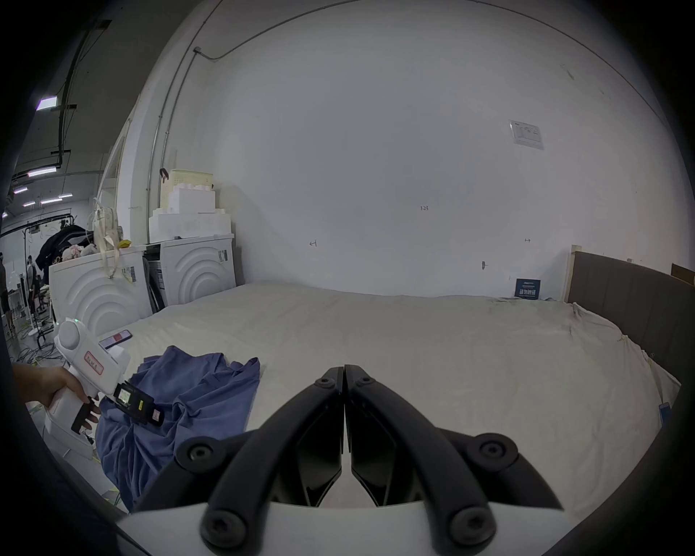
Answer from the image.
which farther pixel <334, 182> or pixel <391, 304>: Pixel <334, 182>.
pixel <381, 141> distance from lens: 960 millimeters.
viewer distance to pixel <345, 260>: 1171 millimeters.
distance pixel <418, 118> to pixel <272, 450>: 1307 millimeters.
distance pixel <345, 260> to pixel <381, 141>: 713 millimeters.
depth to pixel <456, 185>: 901 millimeters.
